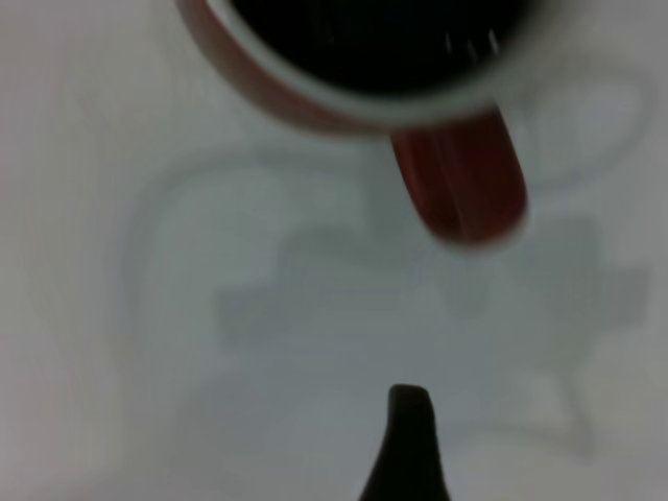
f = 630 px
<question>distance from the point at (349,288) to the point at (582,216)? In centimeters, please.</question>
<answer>9.0 cm</answer>
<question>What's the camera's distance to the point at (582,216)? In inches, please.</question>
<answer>9.3 in</answer>
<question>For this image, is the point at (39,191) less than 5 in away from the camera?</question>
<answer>no</answer>
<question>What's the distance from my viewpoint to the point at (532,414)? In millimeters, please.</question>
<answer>254 mm</answer>
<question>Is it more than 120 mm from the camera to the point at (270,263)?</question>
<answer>yes</answer>
